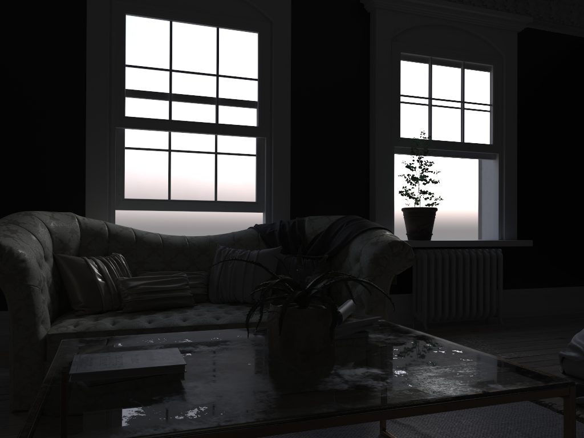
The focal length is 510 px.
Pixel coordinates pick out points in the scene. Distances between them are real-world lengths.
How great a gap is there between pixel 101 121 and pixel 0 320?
1.86m

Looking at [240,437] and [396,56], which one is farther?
[396,56]

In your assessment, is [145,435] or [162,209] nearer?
[145,435]

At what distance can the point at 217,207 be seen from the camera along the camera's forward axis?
15.6 feet

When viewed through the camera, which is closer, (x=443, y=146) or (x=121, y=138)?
(x=121, y=138)

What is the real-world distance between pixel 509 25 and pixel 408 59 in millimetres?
1357

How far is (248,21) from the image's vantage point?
15.8ft

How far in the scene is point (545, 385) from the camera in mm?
1421

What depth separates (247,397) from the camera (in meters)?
1.31

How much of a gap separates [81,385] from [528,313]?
5.75 meters

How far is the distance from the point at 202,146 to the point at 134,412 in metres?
3.76

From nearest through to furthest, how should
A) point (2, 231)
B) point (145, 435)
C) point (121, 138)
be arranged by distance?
1. point (145, 435)
2. point (2, 231)
3. point (121, 138)

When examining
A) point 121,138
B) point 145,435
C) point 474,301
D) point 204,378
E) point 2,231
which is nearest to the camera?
point 145,435

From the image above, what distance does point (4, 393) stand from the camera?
121 inches

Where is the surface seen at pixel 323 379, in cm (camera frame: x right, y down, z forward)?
(9, 44, 147)

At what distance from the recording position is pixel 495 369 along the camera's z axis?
158 cm

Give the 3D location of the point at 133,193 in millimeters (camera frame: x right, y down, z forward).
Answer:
(-1420, -317, 4522)

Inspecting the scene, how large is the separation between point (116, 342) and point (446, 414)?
5.91 feet

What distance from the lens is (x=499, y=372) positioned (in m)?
1.55

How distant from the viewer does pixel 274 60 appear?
15.9ft

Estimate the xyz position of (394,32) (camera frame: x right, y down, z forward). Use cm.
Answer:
(108, -206, 530)

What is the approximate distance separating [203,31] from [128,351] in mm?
3827

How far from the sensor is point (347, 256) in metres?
3.87
